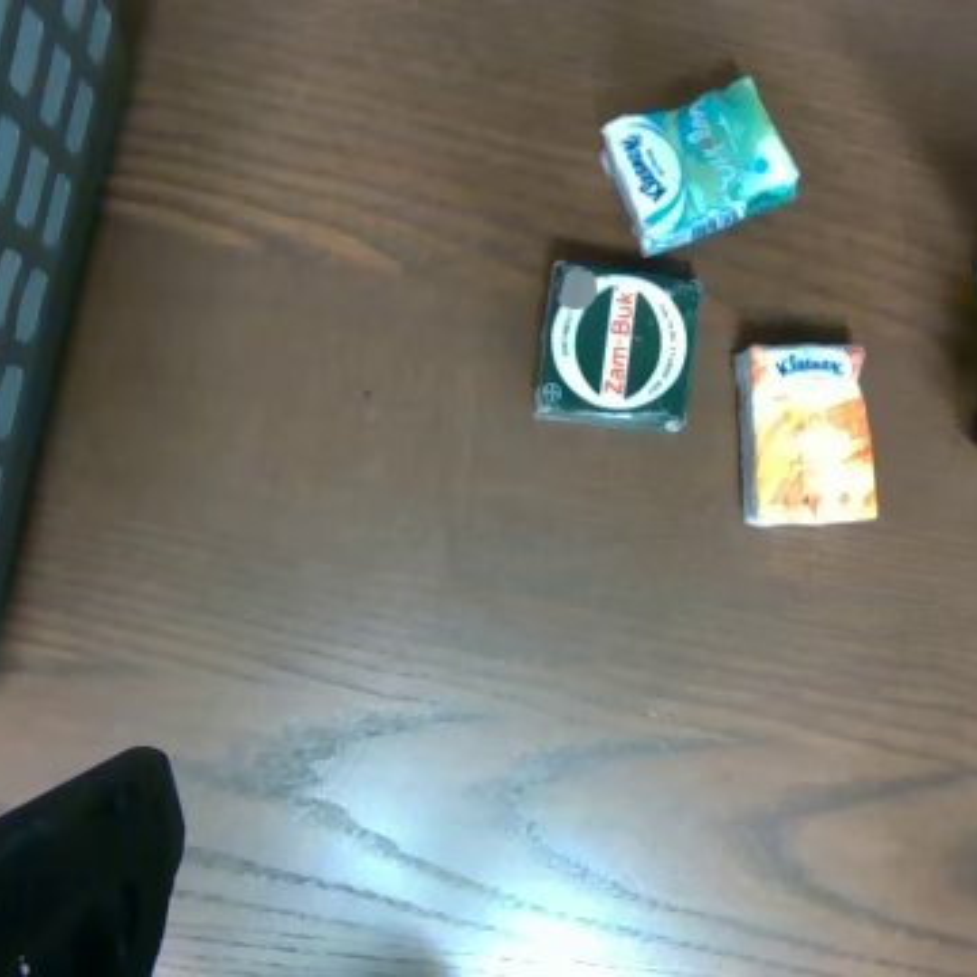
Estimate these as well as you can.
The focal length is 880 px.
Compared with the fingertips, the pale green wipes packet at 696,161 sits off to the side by 3.9 centimeters to the right.
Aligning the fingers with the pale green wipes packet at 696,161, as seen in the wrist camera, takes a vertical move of 3.5 centimeters up.
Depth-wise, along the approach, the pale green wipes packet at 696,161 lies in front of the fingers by 30.9 centimeters.
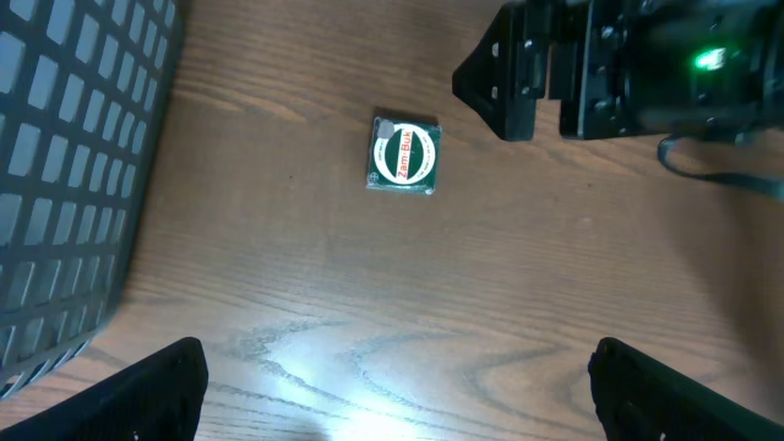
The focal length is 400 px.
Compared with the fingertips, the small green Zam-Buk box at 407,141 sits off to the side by 1.1 centimeters to the right.
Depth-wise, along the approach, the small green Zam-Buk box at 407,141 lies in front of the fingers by 28.8 centimeters.
